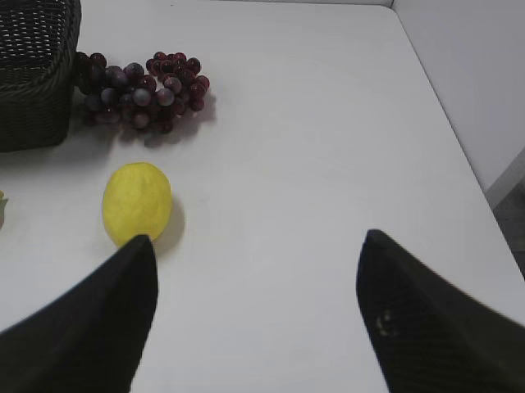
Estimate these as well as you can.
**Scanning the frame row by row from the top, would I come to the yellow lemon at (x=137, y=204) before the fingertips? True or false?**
True

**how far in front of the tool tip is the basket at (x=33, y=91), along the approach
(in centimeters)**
27.4 centimeters

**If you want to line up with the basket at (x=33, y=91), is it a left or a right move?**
Left

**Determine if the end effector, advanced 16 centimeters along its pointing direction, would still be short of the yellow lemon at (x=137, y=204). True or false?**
True

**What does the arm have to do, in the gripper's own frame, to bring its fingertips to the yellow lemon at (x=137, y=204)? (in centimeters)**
10.3 centimeters to the left / 8.9 centimeters down / 21.4 centimeters forward

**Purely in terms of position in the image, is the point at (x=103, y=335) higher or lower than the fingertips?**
Lower

